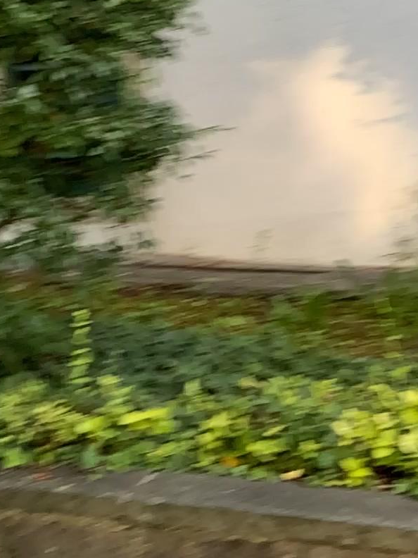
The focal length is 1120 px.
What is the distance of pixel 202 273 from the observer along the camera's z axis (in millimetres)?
4227

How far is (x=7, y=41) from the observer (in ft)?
8.73

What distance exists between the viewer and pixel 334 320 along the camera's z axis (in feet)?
11.9

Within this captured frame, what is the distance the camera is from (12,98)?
2.69 metres

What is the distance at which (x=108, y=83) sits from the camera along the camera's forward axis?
8.95 feet

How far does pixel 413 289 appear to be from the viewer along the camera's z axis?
4.12 m

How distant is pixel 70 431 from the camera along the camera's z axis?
275 cm

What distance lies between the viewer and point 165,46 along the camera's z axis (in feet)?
9.17

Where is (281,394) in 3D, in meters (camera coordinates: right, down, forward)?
(0.18, 0.28, 2.80)

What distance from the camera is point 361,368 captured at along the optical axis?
2.95 meters

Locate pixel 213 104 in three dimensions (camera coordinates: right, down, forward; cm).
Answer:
(1, -48, 308)
